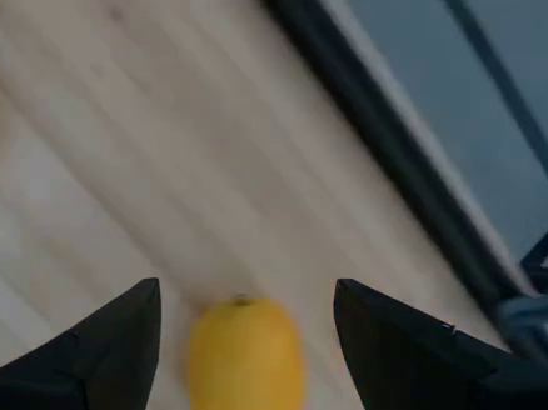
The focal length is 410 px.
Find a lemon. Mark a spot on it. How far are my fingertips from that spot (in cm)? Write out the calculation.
Where the fingertips would meet: at (254, 296), depth ≈ 10.9 cm
Lemon: at (245, 371), depth ≈ 17.2 cm
Ahead = object depth − fingertip depth = 17.2 − 10.9 = 6.3 cm
Right of the fingertips ≈ 0.3 cm
Down from the fingertips ≈ 4.3 cm
Distance = √(ahead² + right² + down²) = √(6.3² + 0.3² + 4.3²) = 7.6 cm
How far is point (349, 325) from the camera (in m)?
0.096
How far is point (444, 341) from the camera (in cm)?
6.9
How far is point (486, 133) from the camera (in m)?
1.270
